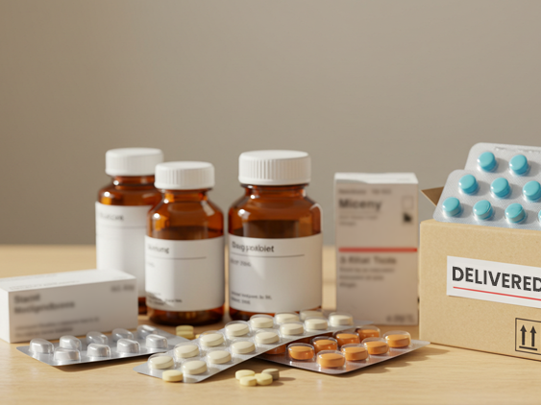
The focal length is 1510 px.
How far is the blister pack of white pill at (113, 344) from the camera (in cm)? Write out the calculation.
Opposite edges: (29, 356), (182, 338)
Actual size ≈ 8.2 cm
Apparent size = √((182 − 29)² + (356 − 338)²) = 154 px
Depth = focal length × actual size / apparent size = 1510 × 8.2 / 154 = 80.4 cm
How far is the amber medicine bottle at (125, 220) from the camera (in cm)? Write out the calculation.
Opposite edges: (159, 149), (139, 312)
Actual size ≈ 9.7 cm
Apparent size = √((159 − 139)² + (312 − 149)²) = 164 px
Depth = focal length × actual size / apparent size = 1510 × 9.7 / 164 = 89.3 cm
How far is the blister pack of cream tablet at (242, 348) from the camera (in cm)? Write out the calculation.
Opposite edges: (155, 377), (337, 314)
Actual size ≈ 10.2 cm
Apparent size = √((337 − 155)² + (377 − 314)²) = 193 px
Depth = focal length × actual size / apparent size = 1510 × 10.2 / 193 = 79.8 cm
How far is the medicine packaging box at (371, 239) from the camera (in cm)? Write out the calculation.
Opposite edges: (376, 173), (375, 324)
Actual size ≈ 8.7 cm
Apparent size = √((376 − 375)² + (324 − 173)²) = 151 px
Depth = focal length × actual size / apparent size = 1510 × 8.7 / 151 = 87.0 cm
